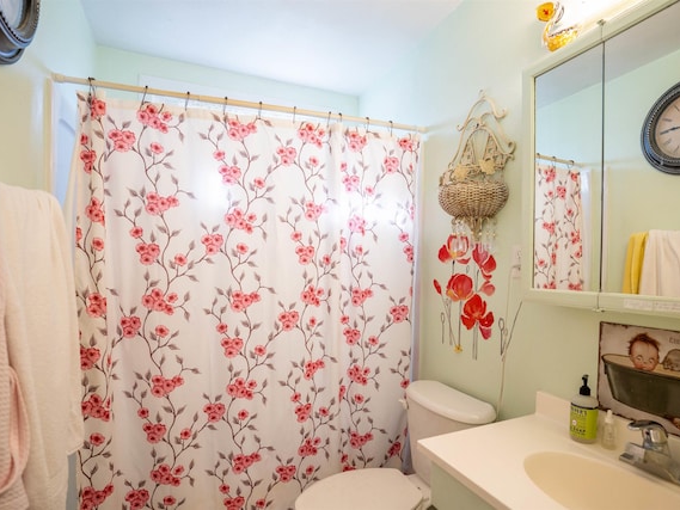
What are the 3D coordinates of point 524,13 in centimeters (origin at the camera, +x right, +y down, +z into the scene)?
(69, -91, 126)

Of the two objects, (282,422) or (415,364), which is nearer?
(282,422)

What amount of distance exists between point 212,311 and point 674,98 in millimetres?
1633

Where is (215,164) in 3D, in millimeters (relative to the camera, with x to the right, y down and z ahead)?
(-533, -391, 1498)

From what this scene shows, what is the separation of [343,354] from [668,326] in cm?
121

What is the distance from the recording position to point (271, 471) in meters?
1.58

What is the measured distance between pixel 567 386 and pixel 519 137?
0.91 m

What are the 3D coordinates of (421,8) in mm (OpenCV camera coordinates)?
(388, -1169, 1616)

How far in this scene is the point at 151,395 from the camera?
1.43 meters

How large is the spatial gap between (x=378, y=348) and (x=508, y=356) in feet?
2.09

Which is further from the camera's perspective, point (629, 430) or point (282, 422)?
point (282, 422)

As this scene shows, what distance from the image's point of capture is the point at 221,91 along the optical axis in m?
2.28

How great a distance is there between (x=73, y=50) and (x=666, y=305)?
7.82 ft

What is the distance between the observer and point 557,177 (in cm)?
107

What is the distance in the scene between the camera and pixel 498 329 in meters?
1.37

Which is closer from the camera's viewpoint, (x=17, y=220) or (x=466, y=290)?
(x=17, y=220)

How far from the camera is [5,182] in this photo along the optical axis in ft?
3.40

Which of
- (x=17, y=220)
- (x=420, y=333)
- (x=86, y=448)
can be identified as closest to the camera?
(x=17, y=220)

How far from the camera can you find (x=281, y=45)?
1979mm

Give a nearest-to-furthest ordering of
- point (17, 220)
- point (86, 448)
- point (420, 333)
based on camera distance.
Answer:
point (17, 220)
point (86, 448)
point (420, 333)

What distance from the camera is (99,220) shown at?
1.36 meters

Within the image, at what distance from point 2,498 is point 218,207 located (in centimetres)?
106

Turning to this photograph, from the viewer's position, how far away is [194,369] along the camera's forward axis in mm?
1469
